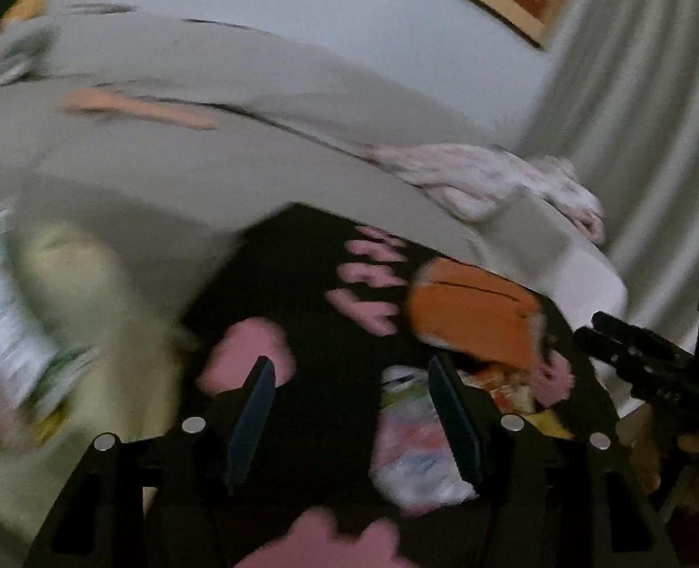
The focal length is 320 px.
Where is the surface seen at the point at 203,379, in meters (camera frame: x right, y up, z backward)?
(-0.102, -0.066, -0.201)

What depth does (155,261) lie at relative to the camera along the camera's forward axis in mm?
464

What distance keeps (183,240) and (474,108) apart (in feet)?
3.968

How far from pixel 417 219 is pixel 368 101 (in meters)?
0.469

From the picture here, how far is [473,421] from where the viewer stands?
0.262ft

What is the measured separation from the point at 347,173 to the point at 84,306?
0.691 metres

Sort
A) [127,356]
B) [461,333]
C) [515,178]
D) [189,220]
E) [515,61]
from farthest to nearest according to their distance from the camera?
[515,61], [515,178], [189,220], [461,333], [127,356]

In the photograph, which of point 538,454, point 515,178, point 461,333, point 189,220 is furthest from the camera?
point 515,178

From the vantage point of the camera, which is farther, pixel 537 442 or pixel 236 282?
pixel 236 282

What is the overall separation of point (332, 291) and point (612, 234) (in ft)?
2.994

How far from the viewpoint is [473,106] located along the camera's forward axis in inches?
43.41

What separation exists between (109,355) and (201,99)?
3.187ft

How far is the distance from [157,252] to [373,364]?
1.315 feet

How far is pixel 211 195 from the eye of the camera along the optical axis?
1.559 feet

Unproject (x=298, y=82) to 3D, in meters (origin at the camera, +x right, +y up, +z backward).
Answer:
(-0.158, 0.620, -0.836)

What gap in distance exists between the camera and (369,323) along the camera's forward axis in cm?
31.3

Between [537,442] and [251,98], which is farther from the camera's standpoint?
[251,98]

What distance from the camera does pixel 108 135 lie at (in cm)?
47.7

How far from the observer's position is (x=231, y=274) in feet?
1.064

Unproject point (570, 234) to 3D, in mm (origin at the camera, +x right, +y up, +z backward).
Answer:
(498, 113, -592)

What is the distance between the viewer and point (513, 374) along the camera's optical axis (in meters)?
0.289

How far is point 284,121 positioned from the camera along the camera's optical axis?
88.4 centimetres

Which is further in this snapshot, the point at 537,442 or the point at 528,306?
the point at 528,306
